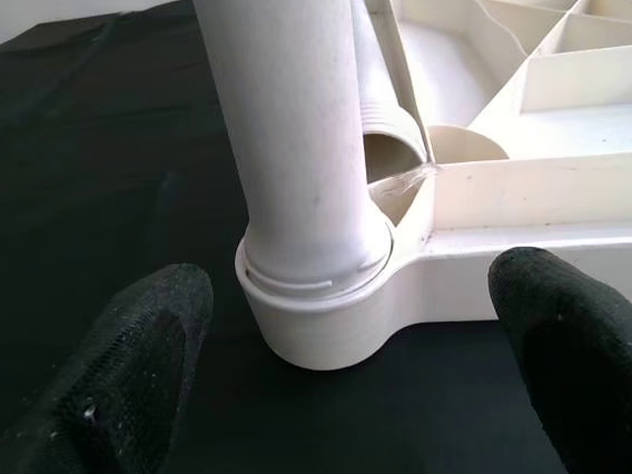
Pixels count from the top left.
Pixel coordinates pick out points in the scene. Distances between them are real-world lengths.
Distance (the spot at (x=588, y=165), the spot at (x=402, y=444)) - 10.8 cm
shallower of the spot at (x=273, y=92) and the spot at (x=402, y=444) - the spot at (x=273, y=92)
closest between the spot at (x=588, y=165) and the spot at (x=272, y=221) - the spot at (x=272, y=221)
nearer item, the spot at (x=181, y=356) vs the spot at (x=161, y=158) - the spot at (x=181, y=356)
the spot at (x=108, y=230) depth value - 22.7 cm
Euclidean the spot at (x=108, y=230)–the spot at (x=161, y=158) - 7.4 cm
